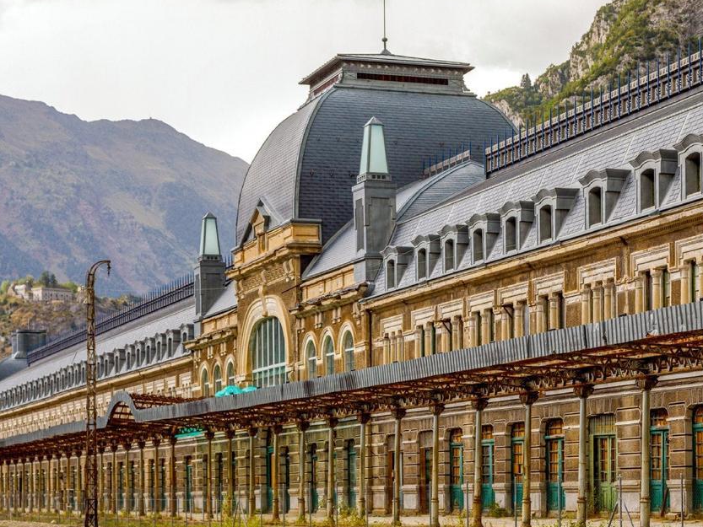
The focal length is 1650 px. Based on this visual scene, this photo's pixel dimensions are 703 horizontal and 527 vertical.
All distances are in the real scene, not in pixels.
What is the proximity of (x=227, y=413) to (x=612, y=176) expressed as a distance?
20.4 metres

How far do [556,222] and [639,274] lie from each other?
5.33 metres

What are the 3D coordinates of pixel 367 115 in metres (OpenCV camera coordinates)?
(0.77, -7.16, 79.58)

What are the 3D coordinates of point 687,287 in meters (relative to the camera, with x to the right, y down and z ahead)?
(9.34, 0.68, 46.00)

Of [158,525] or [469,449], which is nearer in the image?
[469,449]

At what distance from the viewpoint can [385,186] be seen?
69.8 metres

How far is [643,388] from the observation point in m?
38.8

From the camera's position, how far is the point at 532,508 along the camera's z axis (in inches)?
2098

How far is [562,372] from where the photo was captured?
42.4 meters

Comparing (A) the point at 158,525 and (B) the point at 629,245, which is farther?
(A) the point at 158,525

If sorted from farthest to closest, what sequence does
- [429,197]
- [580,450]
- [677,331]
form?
[429,197] → [580,450] → [677,331]

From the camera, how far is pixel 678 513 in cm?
4502

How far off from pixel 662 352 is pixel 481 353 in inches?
229

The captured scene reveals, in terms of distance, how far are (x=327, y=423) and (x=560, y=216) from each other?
2120 centimetres

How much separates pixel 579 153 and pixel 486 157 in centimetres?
1251

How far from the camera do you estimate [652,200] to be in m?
47.6

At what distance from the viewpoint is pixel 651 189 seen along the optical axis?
4768cm

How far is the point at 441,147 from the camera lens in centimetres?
7919

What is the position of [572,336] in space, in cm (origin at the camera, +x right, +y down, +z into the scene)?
(506, 168, 3779)

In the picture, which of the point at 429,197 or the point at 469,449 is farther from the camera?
the point at 429,197

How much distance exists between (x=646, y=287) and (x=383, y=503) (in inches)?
852

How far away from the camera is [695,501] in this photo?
45.2 meters

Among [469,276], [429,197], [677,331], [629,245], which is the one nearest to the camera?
[677,331]
